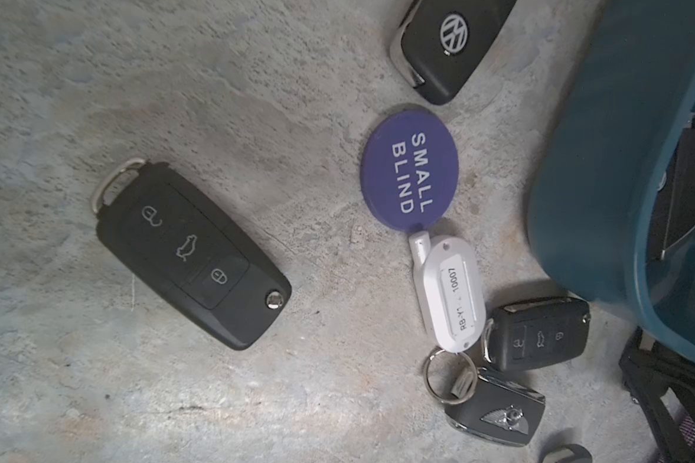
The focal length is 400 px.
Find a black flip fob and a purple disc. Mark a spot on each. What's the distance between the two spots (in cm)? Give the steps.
Black flip fob: pixel (164, 228), depth ≈ 12.4 cm
Purple disc: pixel (408, 166), depth ≈ 16.6 cm
Gap in the image plane ≈ 8.7 cm
Depth gap = 16.6 - 12.4 = 4.2 cm
Distance = √(gap in the image plane² + depth gap²) = √(8.7² + 4.2²) = 9.7 cm
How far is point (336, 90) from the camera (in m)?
0.15
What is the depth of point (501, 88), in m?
0.18
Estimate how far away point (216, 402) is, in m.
0.16
